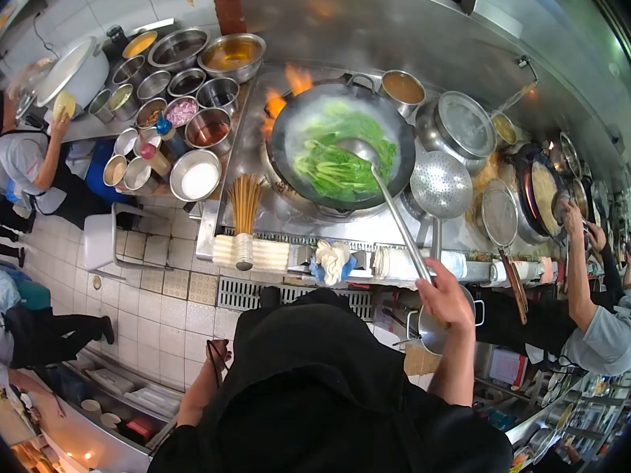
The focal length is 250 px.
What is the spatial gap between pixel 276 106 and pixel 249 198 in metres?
0.294

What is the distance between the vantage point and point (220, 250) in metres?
0.698

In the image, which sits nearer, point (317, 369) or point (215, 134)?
point (317, 369)

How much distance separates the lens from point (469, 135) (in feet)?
2.520

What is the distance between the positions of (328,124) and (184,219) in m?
1.191

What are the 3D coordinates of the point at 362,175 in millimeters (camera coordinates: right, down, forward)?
(143, -181, 710)

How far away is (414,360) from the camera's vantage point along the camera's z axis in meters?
1.412

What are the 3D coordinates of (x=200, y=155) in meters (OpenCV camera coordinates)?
(-0.362, -0.251, 0.680)

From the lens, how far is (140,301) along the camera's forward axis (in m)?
1.351

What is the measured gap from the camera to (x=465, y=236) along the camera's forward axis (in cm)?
84.8

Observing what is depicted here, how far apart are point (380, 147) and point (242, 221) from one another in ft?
1.603

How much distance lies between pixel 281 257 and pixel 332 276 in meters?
0.160

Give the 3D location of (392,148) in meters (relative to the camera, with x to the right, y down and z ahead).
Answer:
(0.252, -0.282, 0.729)

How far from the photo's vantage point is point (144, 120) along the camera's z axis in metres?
0.685

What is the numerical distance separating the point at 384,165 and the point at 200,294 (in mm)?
1321

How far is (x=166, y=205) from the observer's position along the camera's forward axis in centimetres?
144.0

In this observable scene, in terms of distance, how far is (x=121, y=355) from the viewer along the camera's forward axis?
124.7 centimetres

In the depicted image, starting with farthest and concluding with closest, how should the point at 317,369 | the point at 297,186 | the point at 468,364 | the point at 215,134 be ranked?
1. the point at 215,134
2. the point at 297,186
3. the point at 468,364
4. the point at 317,369

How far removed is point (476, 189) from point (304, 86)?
2.670 ft

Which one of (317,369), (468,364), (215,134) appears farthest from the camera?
(215,134)

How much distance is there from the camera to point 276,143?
2.203 feet

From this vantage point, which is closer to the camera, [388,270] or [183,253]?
[388,270]
